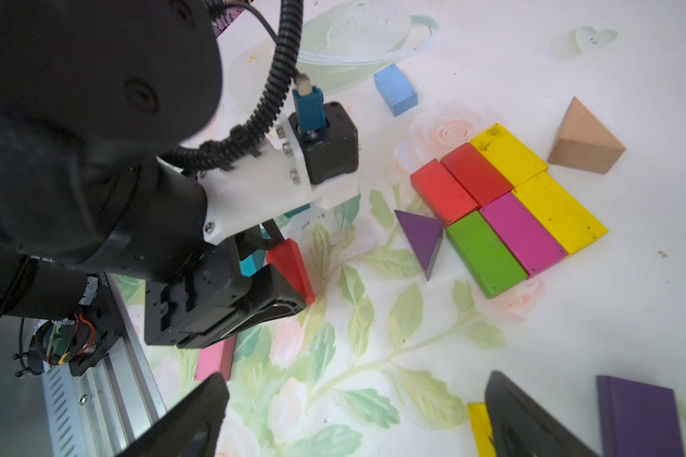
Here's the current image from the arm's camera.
Relative to my fingertips, how far to the side is the yellow brick at (562, 216)? That's 5.9 inches to the right.
How far must you still advance to be level with the yellow brick at (562, 216)? 4.5 inches or so.
Please give the horizontal and the vertical move that line up the jaws with the tan triangle at (588, 149). I'd say 6.9 inches to the right and 2.1 inches up.
